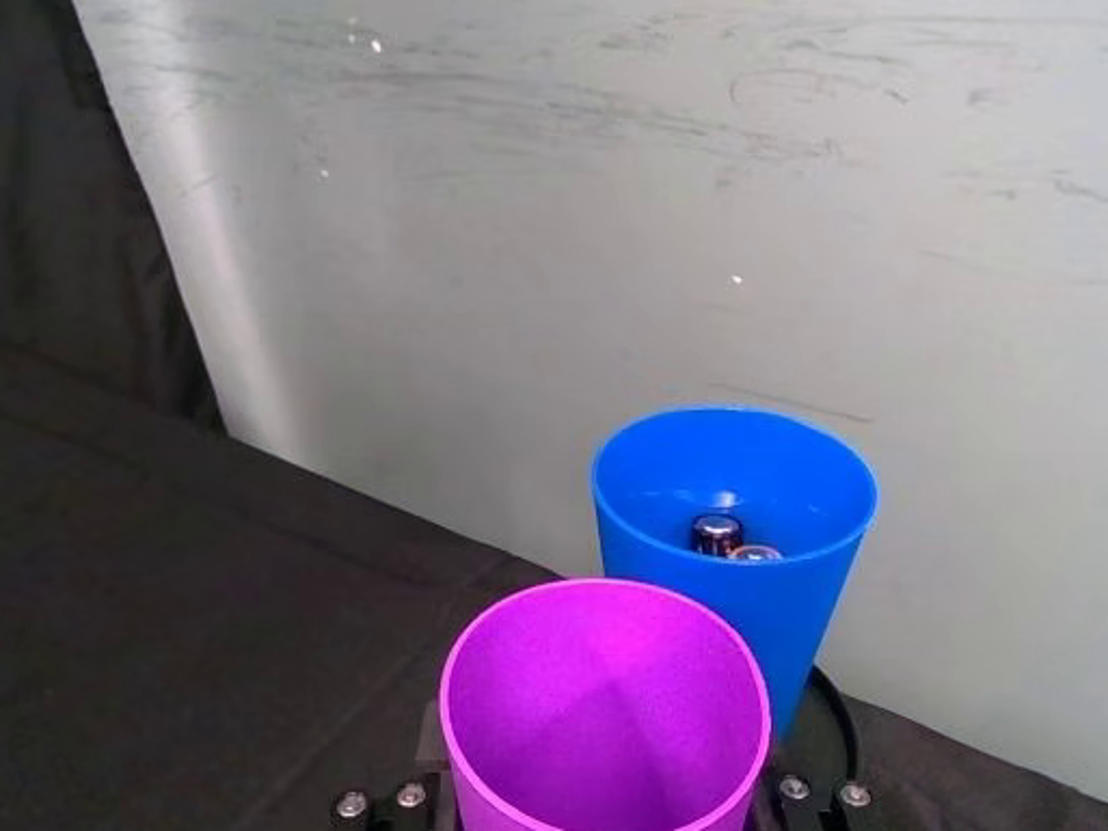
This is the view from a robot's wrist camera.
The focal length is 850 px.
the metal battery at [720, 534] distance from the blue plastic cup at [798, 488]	1in
